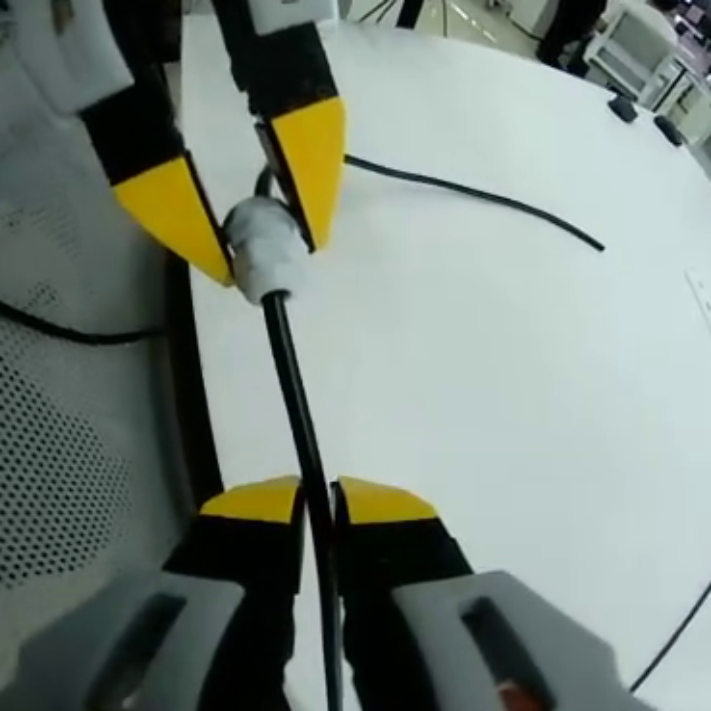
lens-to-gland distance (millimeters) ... 109
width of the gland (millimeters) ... 21
